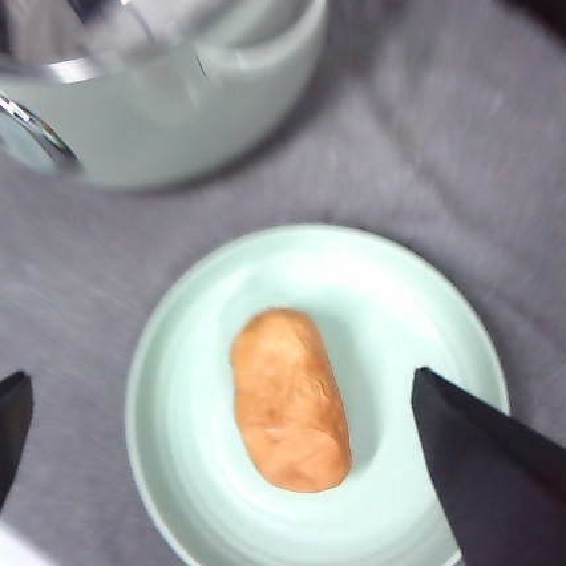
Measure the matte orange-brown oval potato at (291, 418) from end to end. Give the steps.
True span: about 9.0 cm
Opposite edges: (259, 314), (313, 490)
Span in pixels = sqrt((313 - 259)^2 + (490 - 314)^2) = 184 px
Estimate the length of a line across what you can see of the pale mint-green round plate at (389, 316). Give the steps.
True span: about 20.0 cm
Opposite edges: (126, 395), (506, 395)
Span in pixels = 506 - 126 = 380 px
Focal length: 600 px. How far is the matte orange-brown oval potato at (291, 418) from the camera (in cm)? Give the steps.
Distance = focal length * true span / span in pixels = 600 * 9.0 / 184 = 29.3 cm
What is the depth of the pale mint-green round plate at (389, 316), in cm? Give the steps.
Distance = focal length * true span / span in pixels = 600 * 20.0 / 380 = 31.6 cm
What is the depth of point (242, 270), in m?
0.364
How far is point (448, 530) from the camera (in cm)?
29.1
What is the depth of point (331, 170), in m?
0.391
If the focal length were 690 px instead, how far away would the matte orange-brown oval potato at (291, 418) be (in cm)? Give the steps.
Distance = focal length * true span / span in pixels = 690 * 9.0 / 184 = 33.8 cm
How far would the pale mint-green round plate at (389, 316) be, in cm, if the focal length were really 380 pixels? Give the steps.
Distance = focal length * true span / span in pixels = 380 * 20.0 / 380 = 20.0 cm
